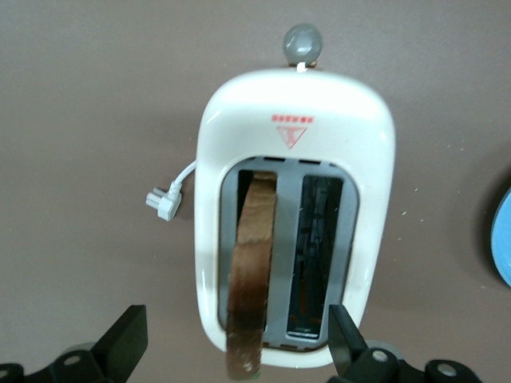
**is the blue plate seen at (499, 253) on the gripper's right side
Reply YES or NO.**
YES

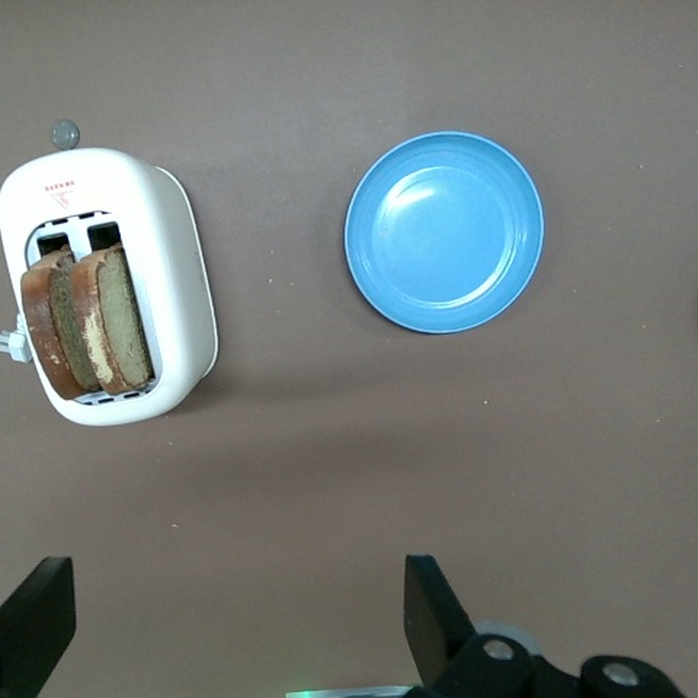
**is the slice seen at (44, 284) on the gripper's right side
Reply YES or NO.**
NO

